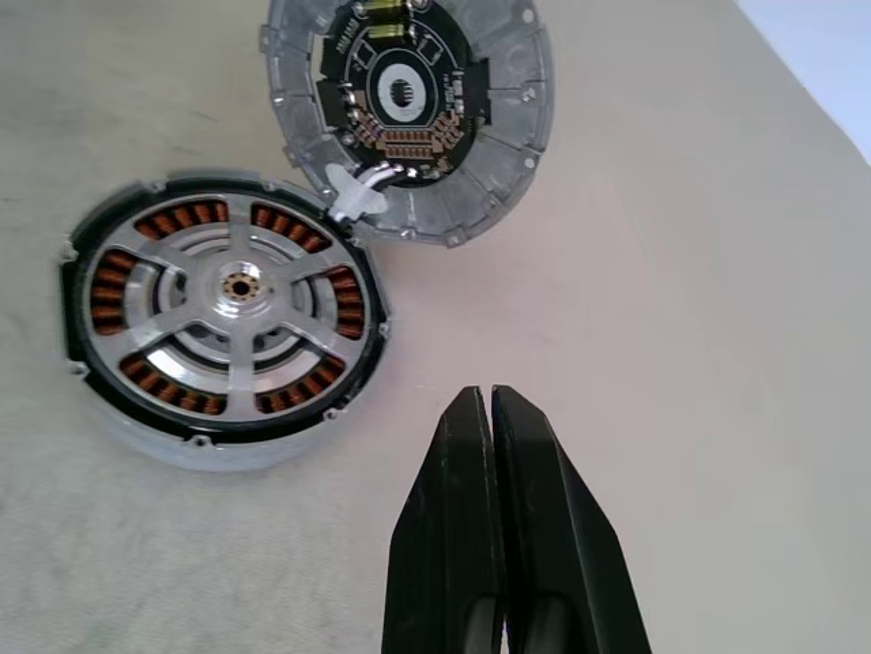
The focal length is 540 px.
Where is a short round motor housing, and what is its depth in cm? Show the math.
Position in the image: (225, 314)
Opposite edges: (66, 331), (385, 308)
Apparent span = √((385 − 66)² + (331 − 308)²) = 320 px
Real span ≈ 8.4 cm
Distance from the camera = focal length × real span / apparent span = 540 × 8.4 / 320 = 14.2 cm
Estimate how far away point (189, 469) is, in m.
0.148
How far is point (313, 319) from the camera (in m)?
0.156
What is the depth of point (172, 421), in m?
0.129
